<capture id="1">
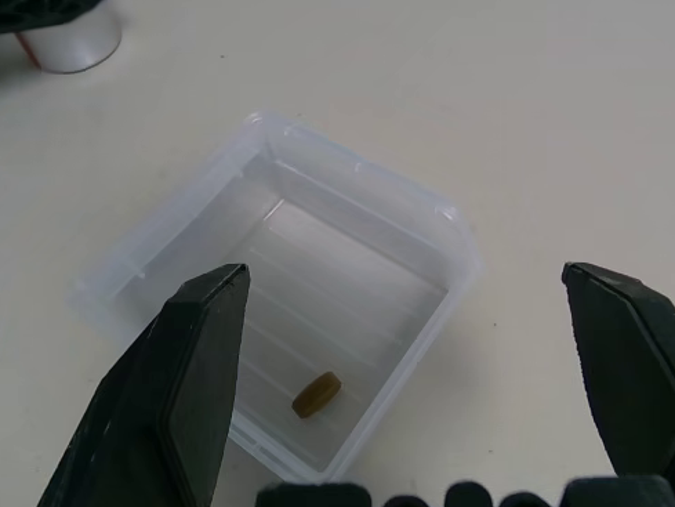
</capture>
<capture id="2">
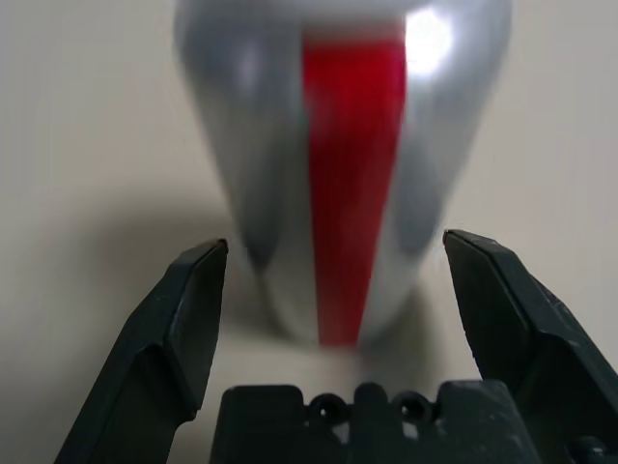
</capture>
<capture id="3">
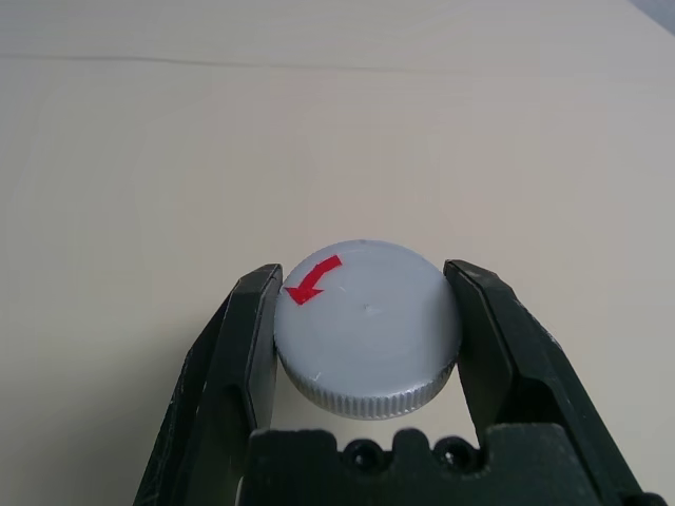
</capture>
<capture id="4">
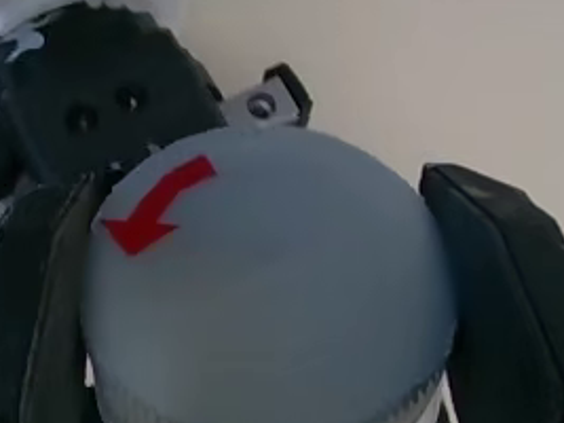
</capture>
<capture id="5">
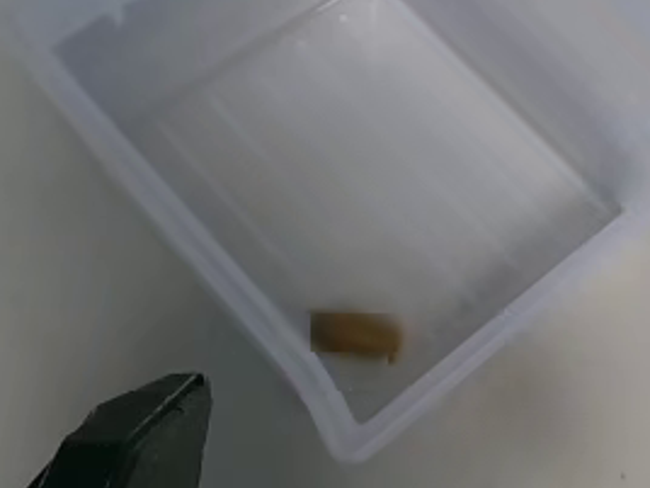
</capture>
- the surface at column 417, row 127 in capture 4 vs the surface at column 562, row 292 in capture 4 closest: The surface at column 562, row 292 in capture 4.
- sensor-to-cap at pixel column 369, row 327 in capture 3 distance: 10.4cm.
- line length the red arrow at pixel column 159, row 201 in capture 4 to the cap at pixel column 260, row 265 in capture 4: 2.2cm.
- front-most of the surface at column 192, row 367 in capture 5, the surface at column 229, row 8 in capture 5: The surface at column 192, row 367 in capture 5.
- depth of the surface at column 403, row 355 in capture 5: 21.5cm.
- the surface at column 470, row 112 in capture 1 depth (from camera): 28.3cm.
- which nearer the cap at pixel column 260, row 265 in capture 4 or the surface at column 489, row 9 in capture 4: The cap at pixel column 260, row 265 in capture 4.
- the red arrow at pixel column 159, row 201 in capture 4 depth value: 12.4cm.
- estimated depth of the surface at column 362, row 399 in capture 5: 21.1cm.
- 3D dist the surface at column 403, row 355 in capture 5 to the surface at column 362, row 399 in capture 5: 1.4cm.
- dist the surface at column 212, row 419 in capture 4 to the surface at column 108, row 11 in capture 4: 9.2cm.
